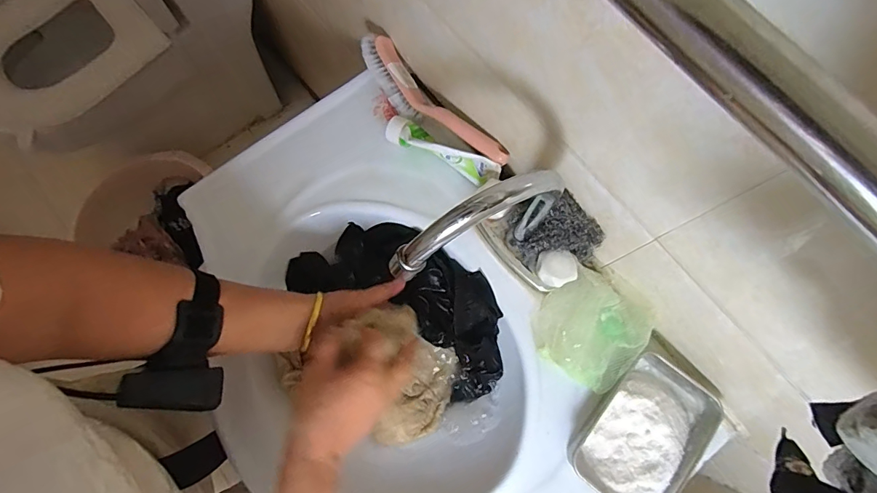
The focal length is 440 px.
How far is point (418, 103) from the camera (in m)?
0.508
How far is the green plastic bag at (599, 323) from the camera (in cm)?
48.2
